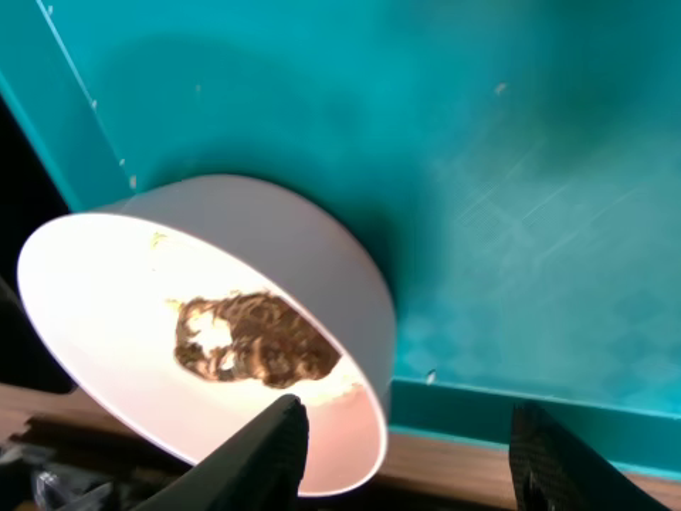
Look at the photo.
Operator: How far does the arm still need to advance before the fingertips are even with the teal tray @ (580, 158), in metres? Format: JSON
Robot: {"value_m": 0.041}
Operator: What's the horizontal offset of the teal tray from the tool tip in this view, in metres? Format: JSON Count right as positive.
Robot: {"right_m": 0.043}
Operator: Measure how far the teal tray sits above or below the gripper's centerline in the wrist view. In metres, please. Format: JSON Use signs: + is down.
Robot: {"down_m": -0.044}
